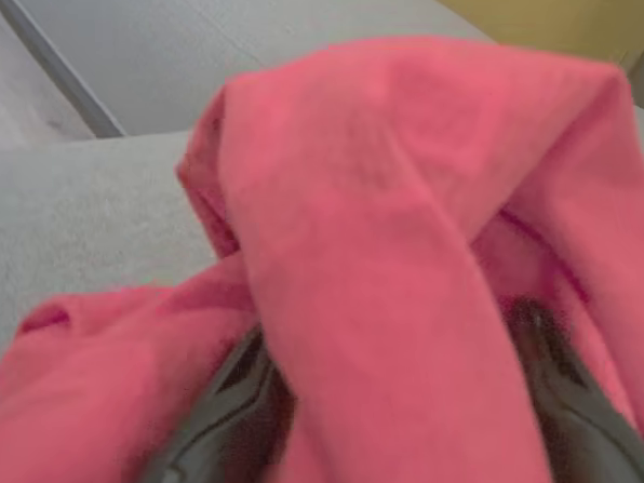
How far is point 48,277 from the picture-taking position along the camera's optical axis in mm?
279

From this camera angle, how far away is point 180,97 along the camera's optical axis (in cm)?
70.5

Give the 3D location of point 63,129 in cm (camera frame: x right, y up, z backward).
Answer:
(-45.4, 19.9, -102.1)

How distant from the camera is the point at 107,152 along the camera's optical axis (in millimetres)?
374

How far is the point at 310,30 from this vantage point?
0.672 m

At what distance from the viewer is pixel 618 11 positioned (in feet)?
2.752

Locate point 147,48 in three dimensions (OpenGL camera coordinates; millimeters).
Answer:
(-226, 254, -739)

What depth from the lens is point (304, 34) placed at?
0.663m

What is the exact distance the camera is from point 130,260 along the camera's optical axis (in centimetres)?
29.1

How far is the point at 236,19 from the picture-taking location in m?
0.667

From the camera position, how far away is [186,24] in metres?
0.694
